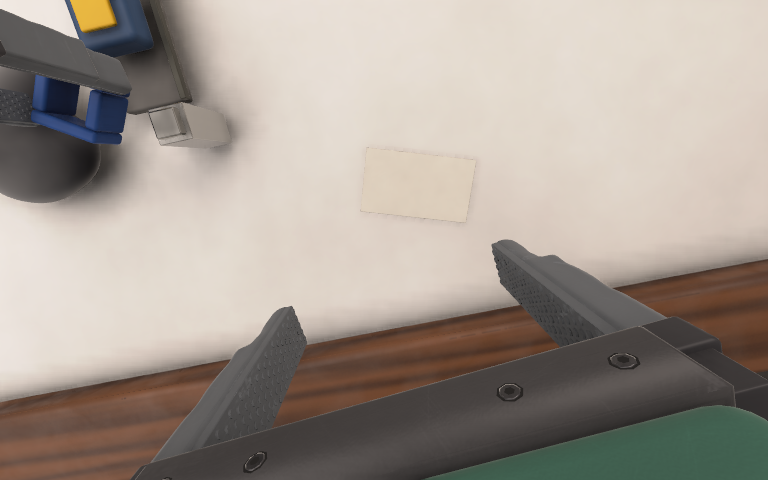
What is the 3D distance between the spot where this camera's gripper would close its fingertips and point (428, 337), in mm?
210

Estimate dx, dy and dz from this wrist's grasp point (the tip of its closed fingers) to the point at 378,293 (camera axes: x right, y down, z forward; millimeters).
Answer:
(-13, 34, 221)

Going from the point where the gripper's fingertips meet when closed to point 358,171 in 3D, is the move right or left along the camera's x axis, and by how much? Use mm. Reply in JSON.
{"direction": "left", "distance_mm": 34}

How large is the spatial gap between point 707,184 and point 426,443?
0.48 meters

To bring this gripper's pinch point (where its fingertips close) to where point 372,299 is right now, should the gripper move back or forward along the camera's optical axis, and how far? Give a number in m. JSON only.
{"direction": "forward", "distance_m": 0.223}

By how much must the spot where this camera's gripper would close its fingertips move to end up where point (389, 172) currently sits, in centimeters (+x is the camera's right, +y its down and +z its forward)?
(0.0, -10.3, 18.7)

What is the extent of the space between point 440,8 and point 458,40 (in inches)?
1.36

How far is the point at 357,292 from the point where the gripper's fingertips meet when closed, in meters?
0.23

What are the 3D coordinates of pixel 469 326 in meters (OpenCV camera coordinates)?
(0.095, 0.096, 0.376)

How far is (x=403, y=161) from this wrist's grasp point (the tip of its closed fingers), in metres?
0.22

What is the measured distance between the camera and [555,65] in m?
0.35

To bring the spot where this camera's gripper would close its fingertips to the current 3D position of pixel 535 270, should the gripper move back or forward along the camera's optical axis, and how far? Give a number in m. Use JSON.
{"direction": "back", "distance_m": 0.053}

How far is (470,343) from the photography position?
1.212ft

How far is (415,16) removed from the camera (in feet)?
1.11

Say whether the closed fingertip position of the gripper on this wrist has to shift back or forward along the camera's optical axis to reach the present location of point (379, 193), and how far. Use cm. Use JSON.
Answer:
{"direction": "forward", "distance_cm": 19.2}

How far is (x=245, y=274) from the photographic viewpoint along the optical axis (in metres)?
0.40

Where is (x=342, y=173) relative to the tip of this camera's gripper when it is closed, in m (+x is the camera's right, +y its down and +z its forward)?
(-0.052, -0.103, 0.189)

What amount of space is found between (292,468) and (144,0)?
0.42 meters

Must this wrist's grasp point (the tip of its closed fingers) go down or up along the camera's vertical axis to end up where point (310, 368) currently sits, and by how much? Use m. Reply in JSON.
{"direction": "down", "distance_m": 0.113}

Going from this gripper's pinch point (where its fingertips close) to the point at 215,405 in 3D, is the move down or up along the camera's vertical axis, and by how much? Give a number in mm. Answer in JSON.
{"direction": "down", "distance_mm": 24}
